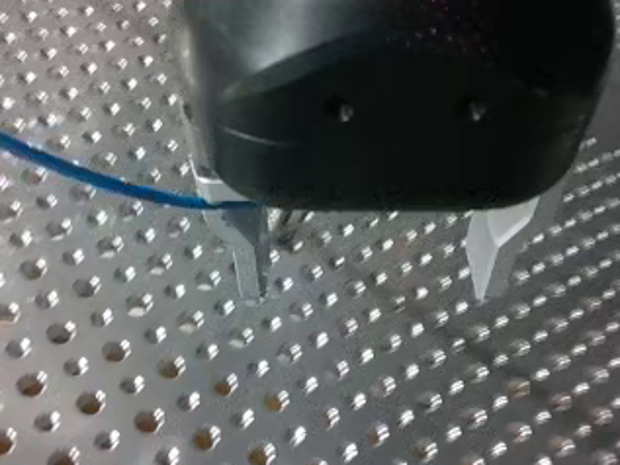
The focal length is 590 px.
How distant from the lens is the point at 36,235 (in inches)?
9.10

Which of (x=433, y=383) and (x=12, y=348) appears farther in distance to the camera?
(x=433, y=383)

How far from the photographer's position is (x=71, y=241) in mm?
234

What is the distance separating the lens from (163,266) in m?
0.239

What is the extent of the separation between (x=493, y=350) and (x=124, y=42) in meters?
0.236

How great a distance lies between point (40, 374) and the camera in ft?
0.665

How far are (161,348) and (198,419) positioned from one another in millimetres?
30

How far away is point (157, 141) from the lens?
27.5 centimetres

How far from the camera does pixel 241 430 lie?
0.210 m

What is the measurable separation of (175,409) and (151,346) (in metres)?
0.025

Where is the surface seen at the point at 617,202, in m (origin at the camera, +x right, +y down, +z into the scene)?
(0.180, -0.018, 0.347)

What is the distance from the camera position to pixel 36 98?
0.890ft

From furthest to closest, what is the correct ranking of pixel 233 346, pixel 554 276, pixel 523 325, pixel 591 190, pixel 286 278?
pixel 591 190 > pixel 554 276 > pixel 523 325 > pixel 286 278 > pixel 233 346

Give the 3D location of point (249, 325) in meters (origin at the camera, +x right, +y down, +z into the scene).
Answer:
(-0.024, 0.037, 0.234)

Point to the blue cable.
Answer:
(30,149)

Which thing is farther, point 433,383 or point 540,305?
point 540,305

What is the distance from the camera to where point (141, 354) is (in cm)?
21.6

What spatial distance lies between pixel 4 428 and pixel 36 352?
27 mm
